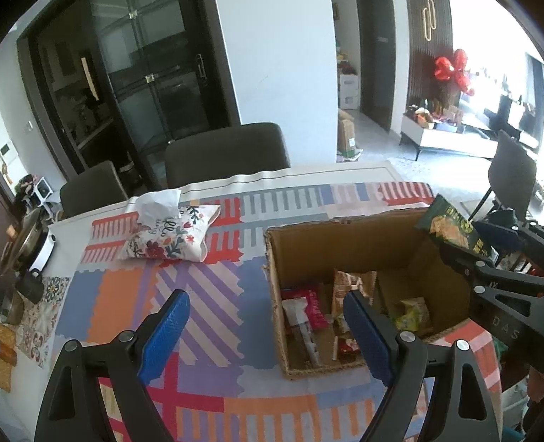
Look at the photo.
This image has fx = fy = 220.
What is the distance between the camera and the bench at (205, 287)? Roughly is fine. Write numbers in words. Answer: thirty-five centimetres
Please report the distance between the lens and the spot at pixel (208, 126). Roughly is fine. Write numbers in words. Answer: one hundred twenty-nine centimetres
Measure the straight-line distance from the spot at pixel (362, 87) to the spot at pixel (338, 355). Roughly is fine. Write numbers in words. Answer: three hundred fifty-two centimetres
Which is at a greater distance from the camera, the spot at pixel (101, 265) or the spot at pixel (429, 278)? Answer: the spot at pixel (101, 265)
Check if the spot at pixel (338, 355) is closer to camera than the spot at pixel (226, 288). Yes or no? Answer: yes
